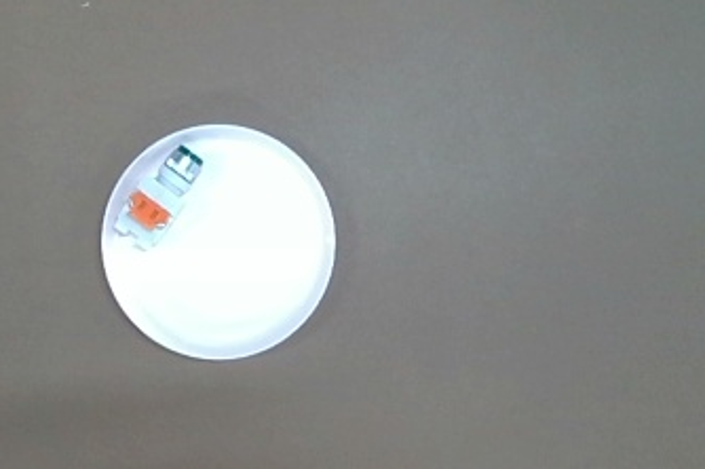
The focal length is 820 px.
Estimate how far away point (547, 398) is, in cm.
67.1
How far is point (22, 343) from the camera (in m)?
0.675
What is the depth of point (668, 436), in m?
0.672
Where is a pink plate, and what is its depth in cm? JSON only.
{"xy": [254, 282], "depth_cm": 66.2}
